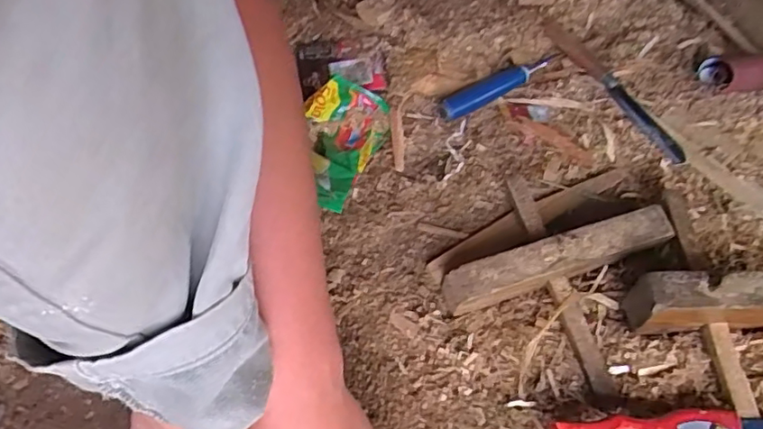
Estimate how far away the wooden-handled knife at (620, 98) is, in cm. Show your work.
Edge pixels: (545, 21), (685, 161)
True span across the line of sight ≈ 20.8 cm
Apparent span = sqrt((685 - 545)^2 + (161 - 21)^2) = 198 px
Focal length ≈ 600 px
Depth = focal length * true span / apparent span = 600 * 20.8 / 198 = 63.0 cm
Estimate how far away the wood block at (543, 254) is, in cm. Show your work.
Edge pixels: (442, 297), (669, 221)
True span across the line of sight ≈ 19.8 cm
Apparent span = sqrt((669 - 442)^2 + (297 - 221)^2) = 239 px
Depth = focal length * true span / apparent span = 600 * 19.8 / 239 = 49.7 cm
